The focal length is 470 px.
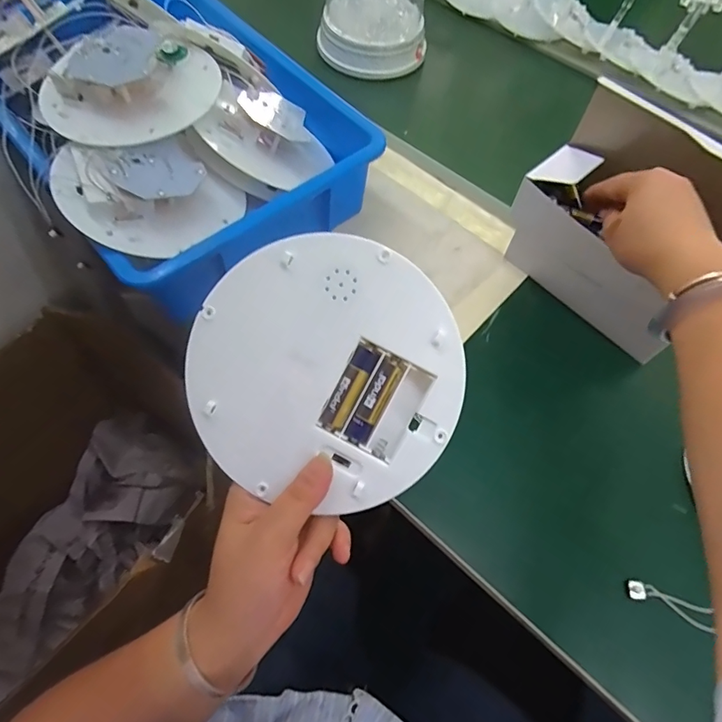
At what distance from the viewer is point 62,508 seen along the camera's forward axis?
0.81m

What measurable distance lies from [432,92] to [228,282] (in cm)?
52.2

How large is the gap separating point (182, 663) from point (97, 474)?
670mm

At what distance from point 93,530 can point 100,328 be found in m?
0.42

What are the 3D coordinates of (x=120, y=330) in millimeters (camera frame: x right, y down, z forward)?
(-319, -41, 618)

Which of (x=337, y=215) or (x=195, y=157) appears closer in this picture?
(x=195, y=157)

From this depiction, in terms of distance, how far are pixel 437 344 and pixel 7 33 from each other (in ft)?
1.63

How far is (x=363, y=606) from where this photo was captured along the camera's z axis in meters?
0.57

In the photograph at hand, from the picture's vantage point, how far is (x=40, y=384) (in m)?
0.59

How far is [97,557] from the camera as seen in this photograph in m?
0.82

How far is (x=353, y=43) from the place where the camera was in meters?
0.60

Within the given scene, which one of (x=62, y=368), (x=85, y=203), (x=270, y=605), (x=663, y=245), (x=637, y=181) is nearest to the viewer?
(x=270, y=605)

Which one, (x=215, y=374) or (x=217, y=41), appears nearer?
(x=215, y=374)

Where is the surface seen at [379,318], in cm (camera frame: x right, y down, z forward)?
(1.0, -2.3, 25.5)

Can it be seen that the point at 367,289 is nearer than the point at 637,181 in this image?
Yes

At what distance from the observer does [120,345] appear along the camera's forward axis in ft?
2.08

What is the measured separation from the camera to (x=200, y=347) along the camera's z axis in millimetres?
262

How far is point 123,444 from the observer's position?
2.745 feet

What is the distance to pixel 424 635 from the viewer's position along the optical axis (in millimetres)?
545

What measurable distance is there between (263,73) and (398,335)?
365 mm

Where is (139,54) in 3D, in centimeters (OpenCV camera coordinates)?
(-17.7, -24.4, 37.1)

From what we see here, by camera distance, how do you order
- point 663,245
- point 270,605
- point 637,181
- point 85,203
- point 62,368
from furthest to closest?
point 62,368 → point 85,203 → point 637,181 → point 663,245 → point 270,605

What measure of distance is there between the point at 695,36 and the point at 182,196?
0.68 meters
